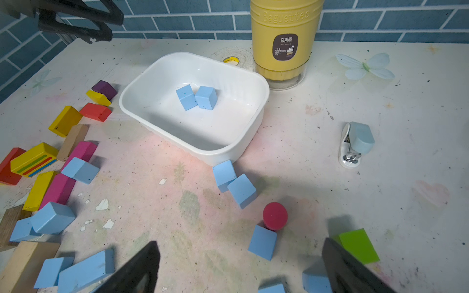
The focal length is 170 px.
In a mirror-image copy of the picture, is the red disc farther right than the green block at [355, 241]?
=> yes
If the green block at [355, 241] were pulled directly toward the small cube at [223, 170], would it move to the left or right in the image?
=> left
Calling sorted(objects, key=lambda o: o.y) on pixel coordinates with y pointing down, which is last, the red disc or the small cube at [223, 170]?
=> the red disc
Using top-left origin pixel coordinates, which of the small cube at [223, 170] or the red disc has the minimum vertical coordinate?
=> the small cube
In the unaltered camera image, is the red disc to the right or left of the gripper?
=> right
